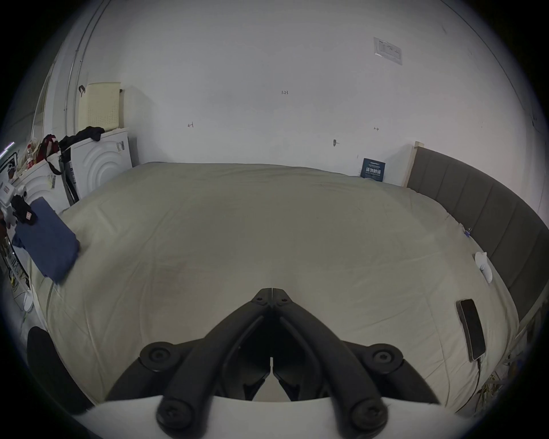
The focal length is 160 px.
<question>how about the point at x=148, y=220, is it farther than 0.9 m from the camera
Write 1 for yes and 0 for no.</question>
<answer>0</answer>
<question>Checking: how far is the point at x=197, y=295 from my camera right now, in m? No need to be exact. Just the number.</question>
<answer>0.22</answer>
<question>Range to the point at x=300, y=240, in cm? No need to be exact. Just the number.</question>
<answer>35</answer>
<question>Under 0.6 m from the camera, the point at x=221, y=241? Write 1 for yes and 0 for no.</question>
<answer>1</answer>
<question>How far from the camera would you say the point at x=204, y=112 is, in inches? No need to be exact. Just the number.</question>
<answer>34</answer>
